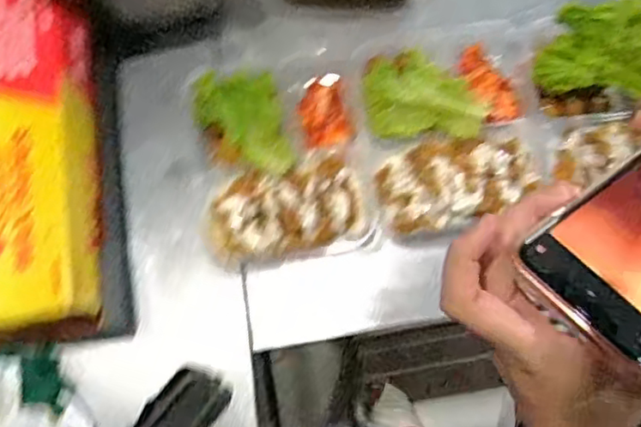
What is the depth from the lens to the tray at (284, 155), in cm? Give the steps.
Opposite edges: (263, 69), (263, 265)
Actual size across the view ~ 20.2 cm
Size in the image = 265 - 69 = 196 px
Focal length ~ 630 px
Distance from the camera = focal length * actual size / size in the image = 630 * 20.2 / 196 = 64.9 cm
